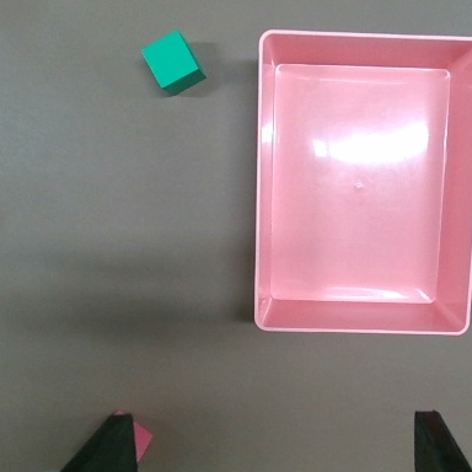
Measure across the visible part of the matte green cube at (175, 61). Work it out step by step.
Real size ≈ 5.0 cm
Edges: (153, 74), (192, 53)
Size in the image = √((192 - 153)² + (74 - 53)²) = 44 px
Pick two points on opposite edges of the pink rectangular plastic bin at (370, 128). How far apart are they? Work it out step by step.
Real size ≈ 32.5 cm
Edges: (368, 330), (375, 34)
Size in the image = √((375 - 368)² + (330 - 34)²) = 296 px
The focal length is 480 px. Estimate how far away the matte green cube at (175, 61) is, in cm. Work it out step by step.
Distance = focal length × real size / size in the image = 480 × 5.0 / 44 = 54.5 cm
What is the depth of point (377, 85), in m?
0.591
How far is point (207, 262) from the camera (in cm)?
62.2
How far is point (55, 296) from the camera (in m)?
0.627
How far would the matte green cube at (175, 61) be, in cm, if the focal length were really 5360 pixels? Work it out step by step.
Distance = focal length × real size / size in the image = 5360 × 5.0 / 44 = 609.1 cm
